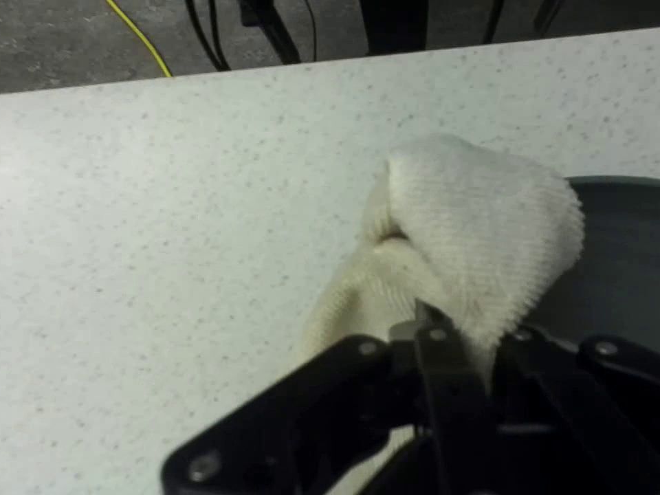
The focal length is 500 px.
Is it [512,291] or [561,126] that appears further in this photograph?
[561,126]

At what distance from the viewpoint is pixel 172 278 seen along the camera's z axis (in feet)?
0.80

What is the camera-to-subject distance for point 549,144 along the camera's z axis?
21.6 cm

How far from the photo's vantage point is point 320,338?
0.18 metres

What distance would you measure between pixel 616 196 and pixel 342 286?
0.373 ft

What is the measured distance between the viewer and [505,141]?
21.9 cm

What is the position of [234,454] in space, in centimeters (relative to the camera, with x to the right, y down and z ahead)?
(-1.7, 3.6, 8.8)

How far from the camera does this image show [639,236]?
0.655 ft

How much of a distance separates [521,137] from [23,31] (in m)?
1.35

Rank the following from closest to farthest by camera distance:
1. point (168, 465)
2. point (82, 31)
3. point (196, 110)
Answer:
point (168, 465), point (196, 110), point (82, 31)

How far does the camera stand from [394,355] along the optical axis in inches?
4.92

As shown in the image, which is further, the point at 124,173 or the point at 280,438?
the point at 124,173

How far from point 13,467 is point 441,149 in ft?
0.84

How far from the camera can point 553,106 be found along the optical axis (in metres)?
0.22

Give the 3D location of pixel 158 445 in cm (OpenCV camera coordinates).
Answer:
(-8.2, 9.5, 24.5)

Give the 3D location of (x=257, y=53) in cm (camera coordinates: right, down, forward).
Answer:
(-14.9, -40.2, 105.2)

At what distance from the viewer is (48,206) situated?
255mm

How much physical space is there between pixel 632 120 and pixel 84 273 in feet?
0.86

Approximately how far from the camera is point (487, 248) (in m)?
0.13

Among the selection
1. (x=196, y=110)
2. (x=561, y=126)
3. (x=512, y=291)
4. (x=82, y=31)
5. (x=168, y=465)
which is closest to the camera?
(x=168, y=465)

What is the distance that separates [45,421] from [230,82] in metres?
0.19

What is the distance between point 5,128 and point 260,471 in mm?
248

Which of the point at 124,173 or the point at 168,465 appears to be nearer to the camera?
the point at 168,465
